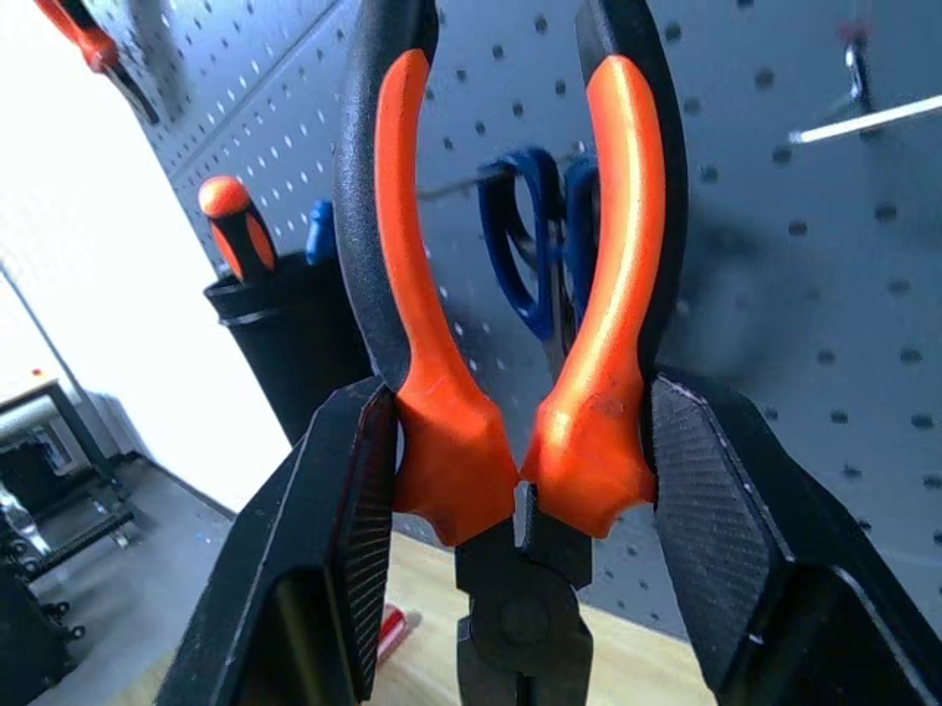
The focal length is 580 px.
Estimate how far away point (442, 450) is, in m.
0.089
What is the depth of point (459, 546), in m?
0.092
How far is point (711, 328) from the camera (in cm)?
26.6
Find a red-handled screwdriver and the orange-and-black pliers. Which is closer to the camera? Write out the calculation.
Red-handled screwdriver: at (240, 234), depth ≈ 29.3 cm
Orange-and-black pliers: at (524, 643), depth ≈ 9.1 cm
Compare the depths: 9.1 < 29.3
Answer: orange-and-black pliers
